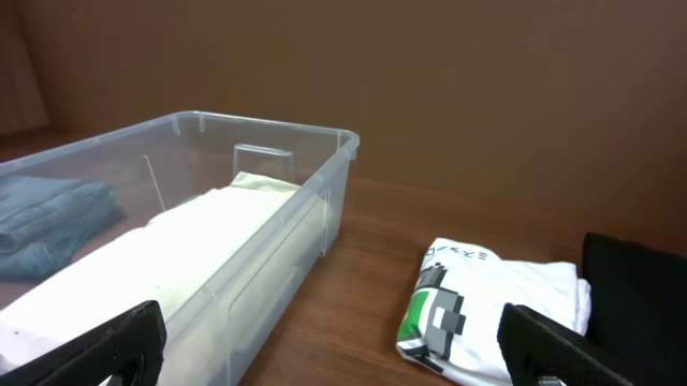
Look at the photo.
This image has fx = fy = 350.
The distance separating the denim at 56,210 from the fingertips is 0.390 metres.
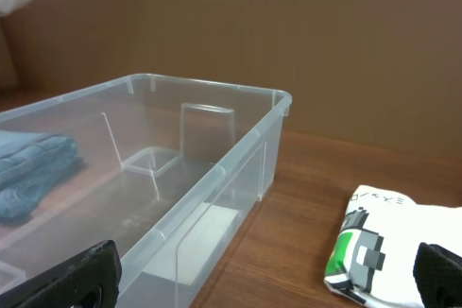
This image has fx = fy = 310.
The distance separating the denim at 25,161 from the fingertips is 0.393 metres.
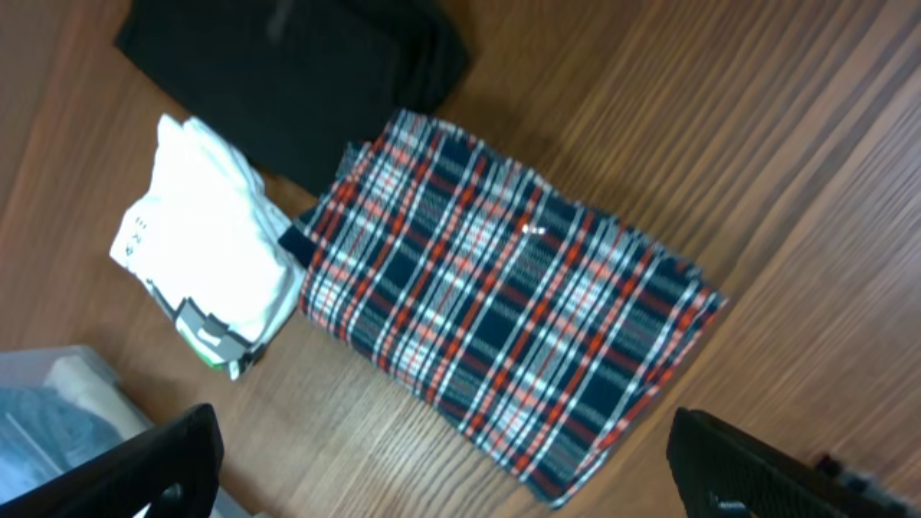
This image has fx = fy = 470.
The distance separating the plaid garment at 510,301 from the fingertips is 0.191 metres.
